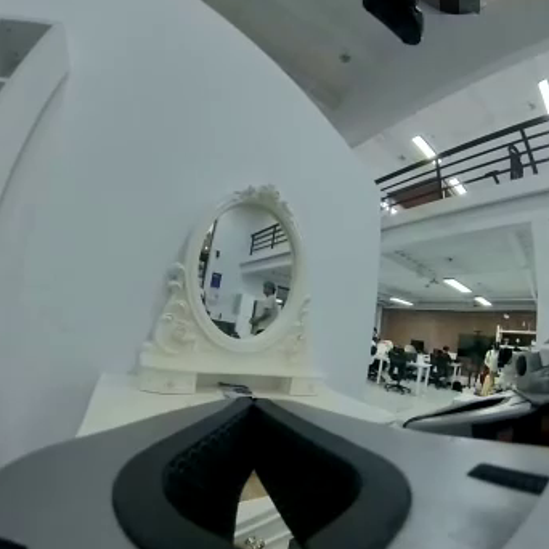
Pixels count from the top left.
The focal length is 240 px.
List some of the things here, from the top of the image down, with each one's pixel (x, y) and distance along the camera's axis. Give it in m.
- white ornate oval mirror: [244, 278], 1.012 m
- black office chair: [398, 371], 5.280 m
- black office chair: [440, 371], 5.782 m

